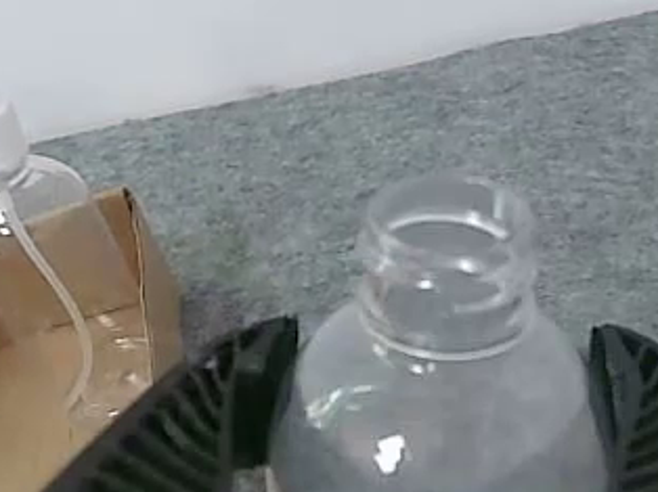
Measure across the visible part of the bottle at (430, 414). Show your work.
True size ≈ 3.9 cm
Opposite edges: (281, 414), (591, 414)
Size in pixels = 591 - 281 = 310 px
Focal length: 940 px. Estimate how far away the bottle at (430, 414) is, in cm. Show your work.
Distance from the camera = focal length * true size / size in pixels = 940 * 3.9 / 310 = 11.8 cm
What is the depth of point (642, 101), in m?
0.422
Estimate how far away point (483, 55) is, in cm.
47.0
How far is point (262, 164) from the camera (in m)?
0.433
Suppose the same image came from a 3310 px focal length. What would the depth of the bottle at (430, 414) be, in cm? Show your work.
Distance from the camera = focal length * true size / size in pixels = 3310 * 3.9 / 310 = 41.6 cm
